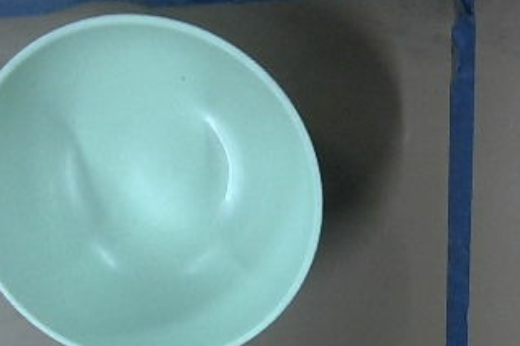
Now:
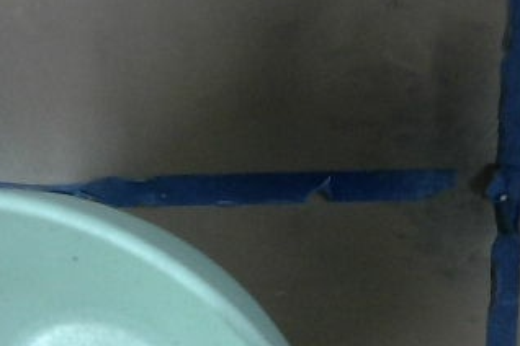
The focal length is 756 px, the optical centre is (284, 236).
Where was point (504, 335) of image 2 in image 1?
[463, 103]
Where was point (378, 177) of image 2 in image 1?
out of view
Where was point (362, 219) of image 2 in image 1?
[347, 9]
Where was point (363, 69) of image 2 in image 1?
out of view
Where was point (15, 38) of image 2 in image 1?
out of view
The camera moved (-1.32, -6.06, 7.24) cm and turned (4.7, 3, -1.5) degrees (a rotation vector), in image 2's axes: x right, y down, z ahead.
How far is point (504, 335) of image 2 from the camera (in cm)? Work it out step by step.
In image 1: (463, 103)
Lens distortion: small
With the camera's turn undone = (463, 103) rotated by (-4.7, -3, 1.5) degrees = (423, 171)
Shift in y = 171 - 335 = -164 px
Pixels from centre = 171 - 236 = -65 px
Depth = (focal length * move down - pixels from centre * move ahead) / shift = (756 * (-6.06) - (-65) * 7.24) / (-164) = (-4581.36 - (-470.6)) / (-164) = -4110.76 / (-164) = 25.1 cm
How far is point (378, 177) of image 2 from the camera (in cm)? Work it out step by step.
In image 1: out of view, so can't triangulate
Depth by eye ~ 23.7 cm
